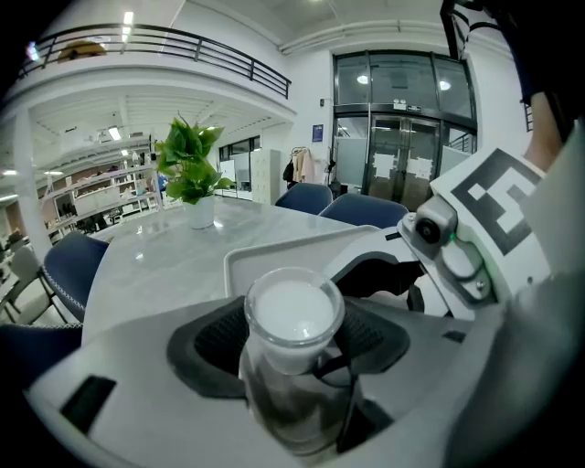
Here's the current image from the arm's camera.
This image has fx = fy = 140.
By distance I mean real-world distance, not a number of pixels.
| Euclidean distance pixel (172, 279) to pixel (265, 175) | 4.2 m |
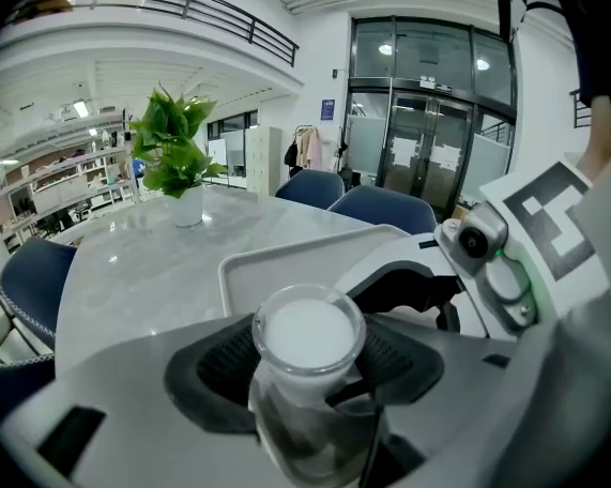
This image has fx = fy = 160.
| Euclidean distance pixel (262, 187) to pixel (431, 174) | 4.0 m |
